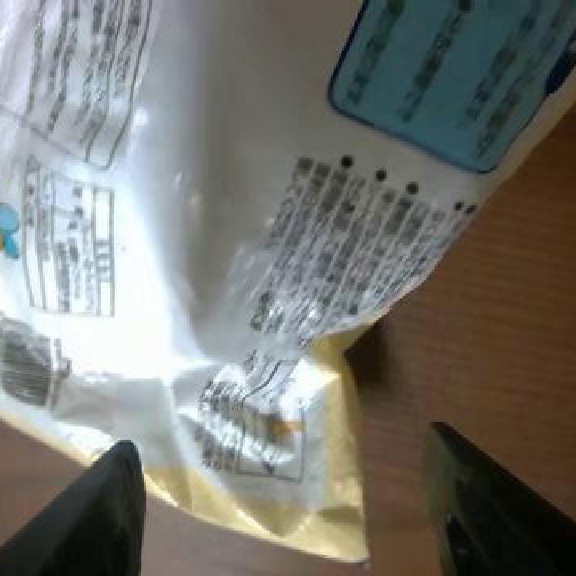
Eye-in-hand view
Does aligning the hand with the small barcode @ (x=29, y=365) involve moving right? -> Nope
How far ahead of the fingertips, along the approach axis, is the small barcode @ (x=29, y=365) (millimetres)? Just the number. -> 44
